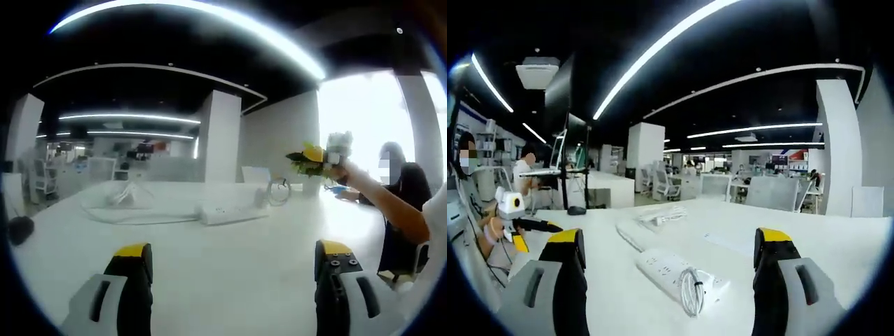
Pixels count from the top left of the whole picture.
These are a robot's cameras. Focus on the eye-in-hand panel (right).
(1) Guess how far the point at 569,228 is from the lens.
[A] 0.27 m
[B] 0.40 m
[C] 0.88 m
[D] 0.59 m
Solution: B
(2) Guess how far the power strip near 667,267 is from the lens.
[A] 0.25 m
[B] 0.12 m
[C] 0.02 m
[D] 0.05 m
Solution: A
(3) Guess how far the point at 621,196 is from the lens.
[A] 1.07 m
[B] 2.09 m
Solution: B
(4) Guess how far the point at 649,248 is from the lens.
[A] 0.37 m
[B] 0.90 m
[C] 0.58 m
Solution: A
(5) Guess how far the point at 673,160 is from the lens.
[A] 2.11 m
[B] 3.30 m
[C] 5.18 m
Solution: C
